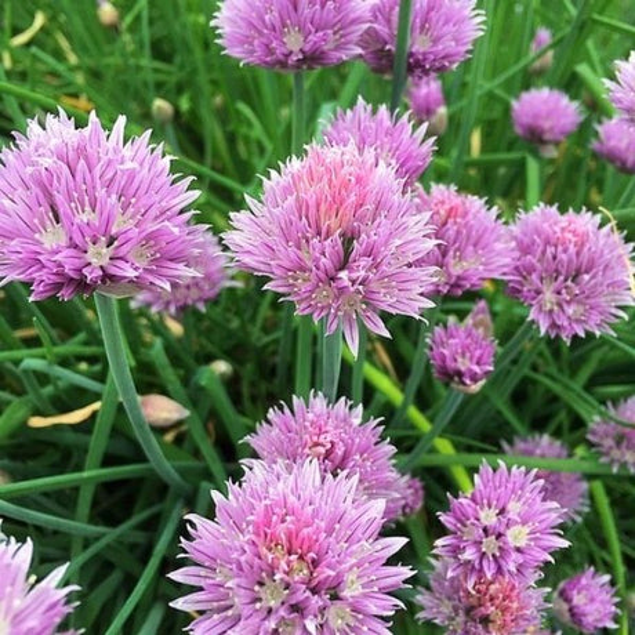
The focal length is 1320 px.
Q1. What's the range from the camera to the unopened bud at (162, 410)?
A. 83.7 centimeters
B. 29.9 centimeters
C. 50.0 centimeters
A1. B

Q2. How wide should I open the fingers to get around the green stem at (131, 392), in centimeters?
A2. 0.3 centimeters.

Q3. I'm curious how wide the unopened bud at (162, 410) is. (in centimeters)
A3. 0.7 centimeters.

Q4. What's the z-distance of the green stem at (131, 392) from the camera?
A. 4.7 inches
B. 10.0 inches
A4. B

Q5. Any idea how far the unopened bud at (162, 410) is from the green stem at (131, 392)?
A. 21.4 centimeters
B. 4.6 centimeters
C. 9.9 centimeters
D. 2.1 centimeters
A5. B

